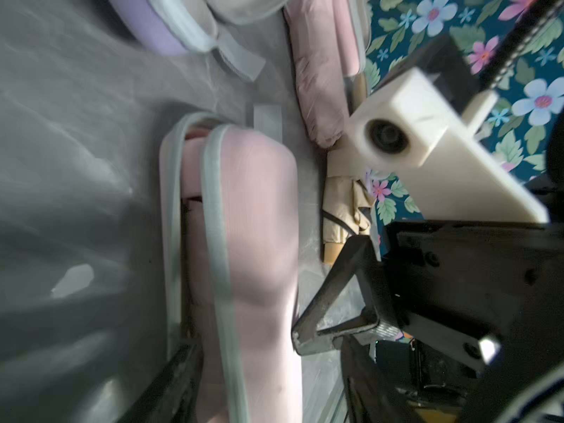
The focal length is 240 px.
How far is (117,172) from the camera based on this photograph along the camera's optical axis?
97 mm

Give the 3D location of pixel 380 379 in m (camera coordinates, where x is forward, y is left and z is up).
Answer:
(0.071, -0.029, -0.047)

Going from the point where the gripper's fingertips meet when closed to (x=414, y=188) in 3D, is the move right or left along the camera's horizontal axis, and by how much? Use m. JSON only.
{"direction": "right", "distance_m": 0.065}

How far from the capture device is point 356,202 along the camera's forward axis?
274 mm

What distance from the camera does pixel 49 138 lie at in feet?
0.26

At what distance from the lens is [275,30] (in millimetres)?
232

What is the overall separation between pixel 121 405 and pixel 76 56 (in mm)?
127

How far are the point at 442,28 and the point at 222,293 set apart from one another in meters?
0.80

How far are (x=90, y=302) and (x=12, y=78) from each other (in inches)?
2.90

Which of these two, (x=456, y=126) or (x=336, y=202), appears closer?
(x=456, y=126)

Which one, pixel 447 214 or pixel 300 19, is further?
pixel 300 19

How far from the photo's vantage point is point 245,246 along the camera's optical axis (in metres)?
0.11

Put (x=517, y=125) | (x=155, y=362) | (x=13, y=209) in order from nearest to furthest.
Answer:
(x=13, y=209)
(x=155, y=362)
(x=517, y=125)

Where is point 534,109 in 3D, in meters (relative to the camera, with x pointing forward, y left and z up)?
(0.533, -0.550, 0.208)

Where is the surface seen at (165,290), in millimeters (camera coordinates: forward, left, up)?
(101, 51, -32)

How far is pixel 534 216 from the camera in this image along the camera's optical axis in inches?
3.52

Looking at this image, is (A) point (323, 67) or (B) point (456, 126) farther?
(A) point (323, 67)

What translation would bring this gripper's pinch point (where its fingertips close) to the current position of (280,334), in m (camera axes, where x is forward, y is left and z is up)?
(0.026, -0.001, -0.008)

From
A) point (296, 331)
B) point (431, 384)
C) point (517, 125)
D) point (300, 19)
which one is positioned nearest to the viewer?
point (296, 331)

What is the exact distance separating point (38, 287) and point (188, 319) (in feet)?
0.18

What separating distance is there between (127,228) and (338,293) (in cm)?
11.6

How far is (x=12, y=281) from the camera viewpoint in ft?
0.23

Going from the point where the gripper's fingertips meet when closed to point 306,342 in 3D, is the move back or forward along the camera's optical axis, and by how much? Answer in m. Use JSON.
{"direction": "forward", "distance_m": 0.044}

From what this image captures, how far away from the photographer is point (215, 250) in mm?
98

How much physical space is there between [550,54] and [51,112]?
822 millimetres

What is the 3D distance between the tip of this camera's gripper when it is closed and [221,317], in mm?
25

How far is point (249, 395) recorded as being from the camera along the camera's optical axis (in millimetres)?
106
